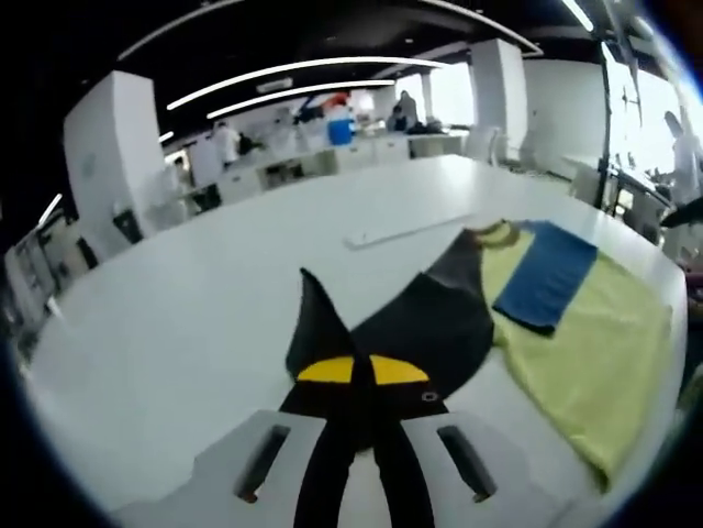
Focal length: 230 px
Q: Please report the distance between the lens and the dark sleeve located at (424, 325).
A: Looking through the camera, the dark sleeve located at (424, 325) is about 0.24 m away.
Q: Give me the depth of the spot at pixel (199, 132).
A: Relative to the camera, the spot at pixel (199, 132) sits at a depth of 4.31 m.
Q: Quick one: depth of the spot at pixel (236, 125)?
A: The camera is separated from the spot at pixel (236, 125) by 4.92 m.
